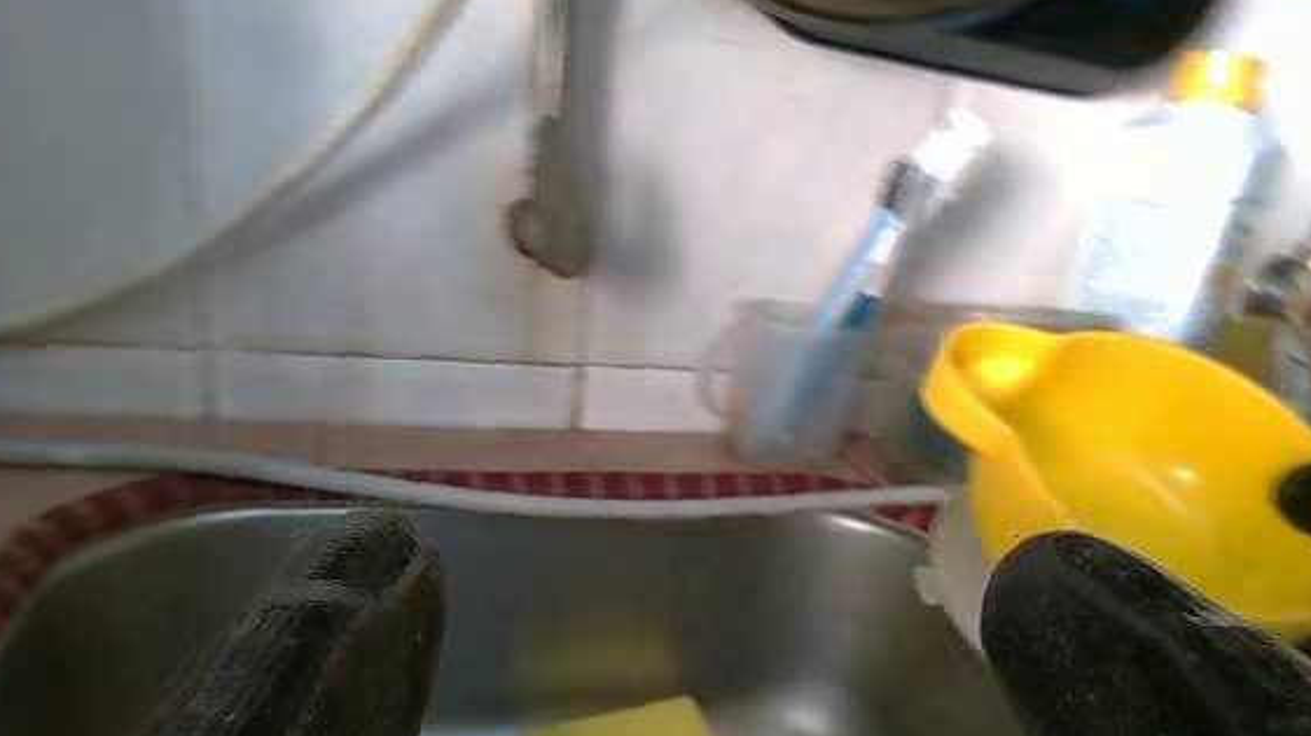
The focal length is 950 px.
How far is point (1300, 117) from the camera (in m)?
0.57
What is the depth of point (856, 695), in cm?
50.3
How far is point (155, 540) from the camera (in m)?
0.39
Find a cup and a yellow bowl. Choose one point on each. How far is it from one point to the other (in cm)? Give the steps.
Cup: pixel (777, 372), depth ≈ 48.6 cm
Yellow bowl: pixel (1125, 440), depth ≈ 29.5 cm
Difference across the image ≈ 9.5 cm
Depth difference = 48.6 − 29.5 = 19.1 cm
Straight-line distance = √(difference across the image² + depth difference²) = √(9.5² + 19.1²) = 21.3 cm
